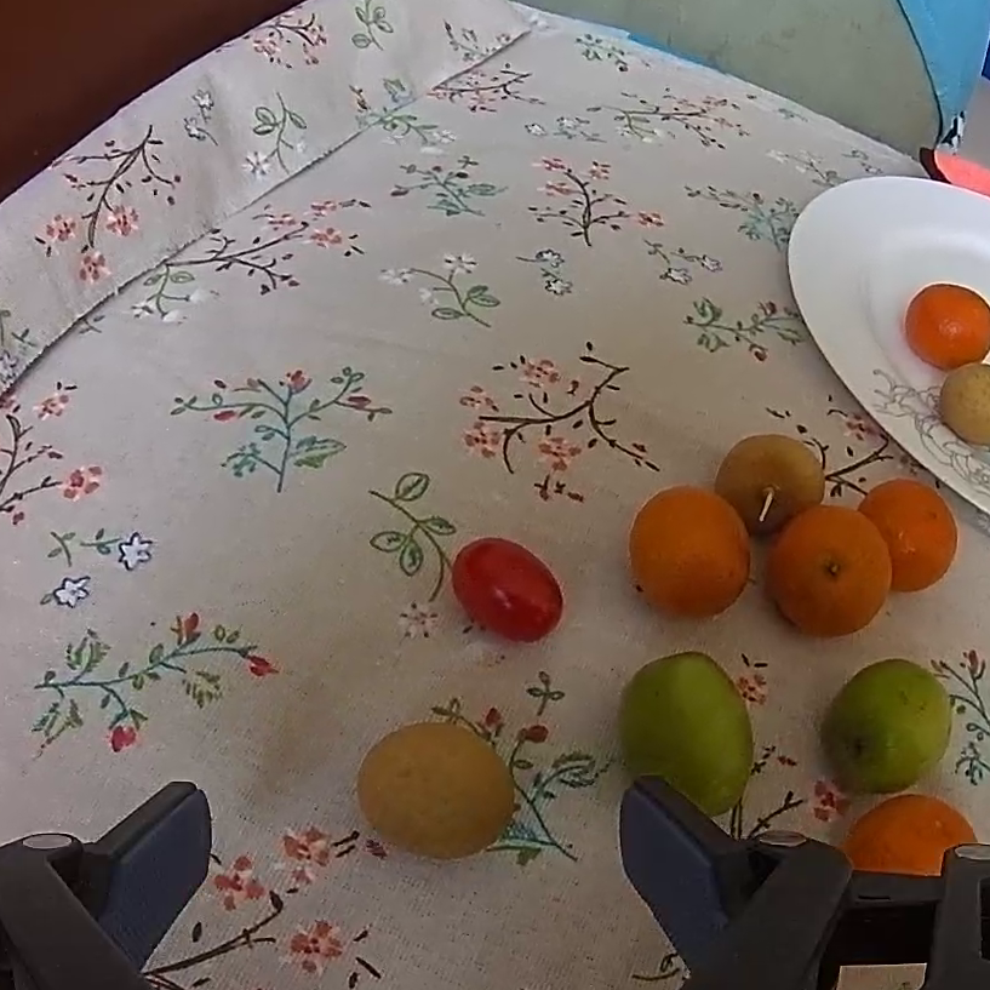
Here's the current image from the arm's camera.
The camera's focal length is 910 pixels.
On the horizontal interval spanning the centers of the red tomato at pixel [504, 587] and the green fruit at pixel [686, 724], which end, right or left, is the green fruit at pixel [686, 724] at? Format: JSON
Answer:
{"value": "right"}
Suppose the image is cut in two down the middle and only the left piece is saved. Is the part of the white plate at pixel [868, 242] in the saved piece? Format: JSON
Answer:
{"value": "no"}
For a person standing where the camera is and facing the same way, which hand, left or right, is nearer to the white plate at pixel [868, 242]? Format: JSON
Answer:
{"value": "right"}
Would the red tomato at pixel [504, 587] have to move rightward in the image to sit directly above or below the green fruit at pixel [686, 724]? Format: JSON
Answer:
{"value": "yes"}
